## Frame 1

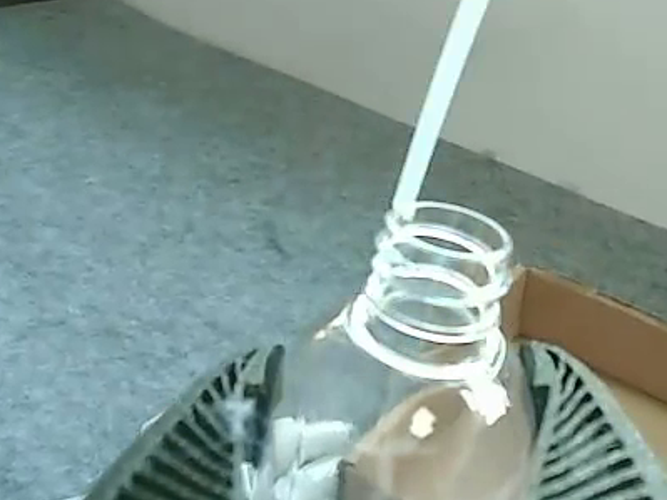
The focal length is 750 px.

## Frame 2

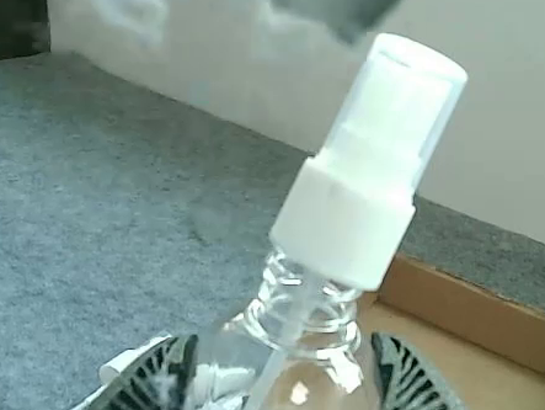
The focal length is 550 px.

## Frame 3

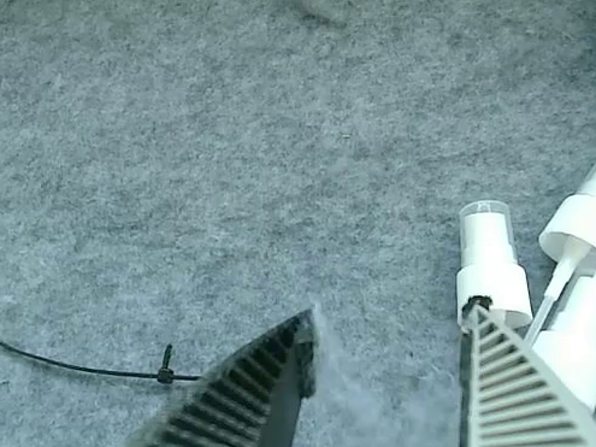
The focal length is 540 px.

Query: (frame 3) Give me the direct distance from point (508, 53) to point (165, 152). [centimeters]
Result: about 14.9 cm
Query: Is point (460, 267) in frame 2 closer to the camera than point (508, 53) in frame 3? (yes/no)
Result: no
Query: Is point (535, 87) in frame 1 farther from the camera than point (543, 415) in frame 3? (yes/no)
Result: yes
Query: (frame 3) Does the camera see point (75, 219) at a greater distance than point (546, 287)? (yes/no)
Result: yes
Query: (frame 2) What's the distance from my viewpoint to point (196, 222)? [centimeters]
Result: about 43.6 cm
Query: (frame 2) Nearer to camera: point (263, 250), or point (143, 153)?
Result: point (263, 250)
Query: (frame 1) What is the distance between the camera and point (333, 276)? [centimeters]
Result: about 40.6 cm
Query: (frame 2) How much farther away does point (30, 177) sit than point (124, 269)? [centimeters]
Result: about 9.1 cm
